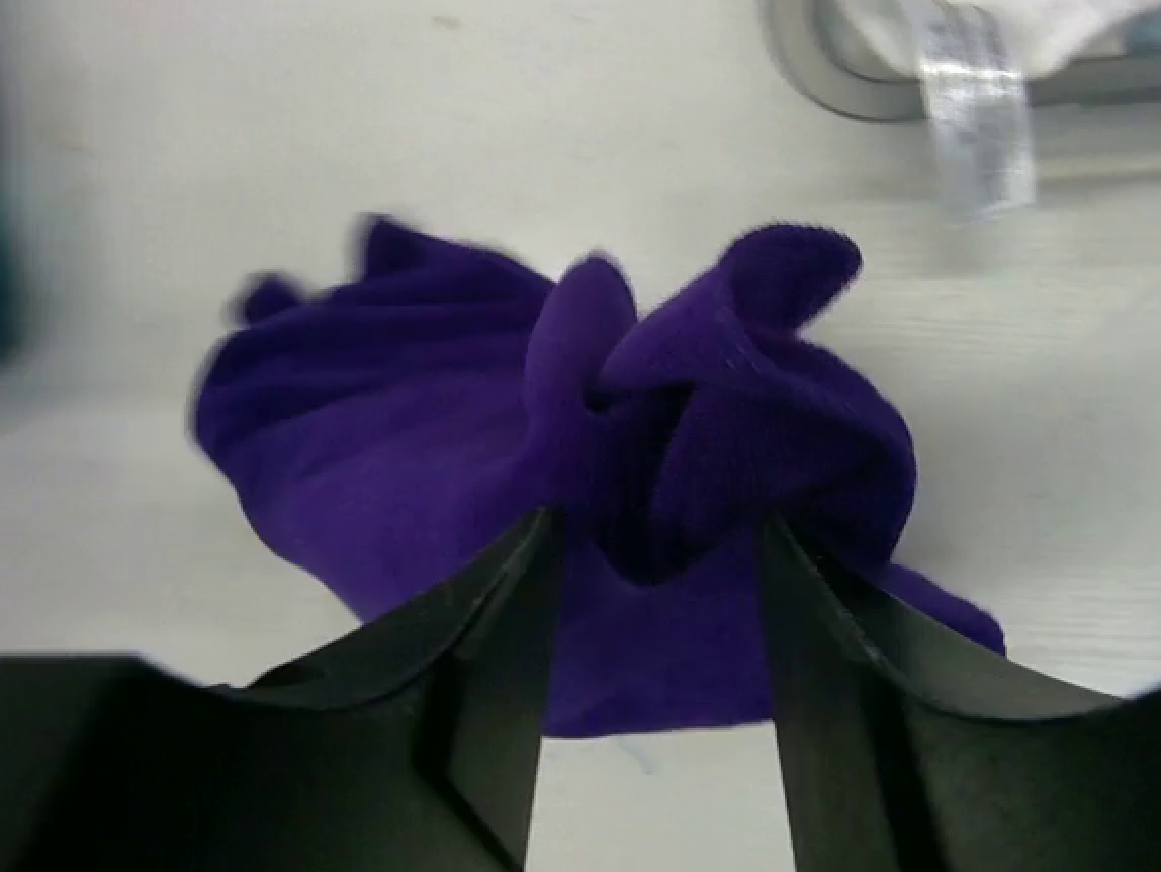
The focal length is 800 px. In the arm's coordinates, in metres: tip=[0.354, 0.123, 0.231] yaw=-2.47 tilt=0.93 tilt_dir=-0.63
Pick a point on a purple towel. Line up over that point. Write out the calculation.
Purple towel: pixel (698, 409)
Where the gripper would land: (656, 527)
Offset right in the picture ≈ 0.010 m
Offset up in the picture ≈ 0.021 m
Picture right, in the arm's axes = (cos(yaw), sin(yaw)) = (cos(-2.47), sin(-2.47)) = (-0.783, -0.622)
Picture up, in the arm's axes = (-sin(yaw), cos(yaw)) = (0.622, -0.783)
Move = offset right × picture right + offset up × picture up = 0.010 × (-0.783, -0.622) + 0.021 × (0.622, -0.783) = (0.005, -0.023) m
Goal = tip + move = (0.354, 0.123) + (0.005, -0.023) = (0.359, 0.100) m
Length of the move = √(0.005² + (-0.023)²) = 0.024 m
Lined up before moving (within 0.02 m)? 0.024 ≥ 0.02, so no
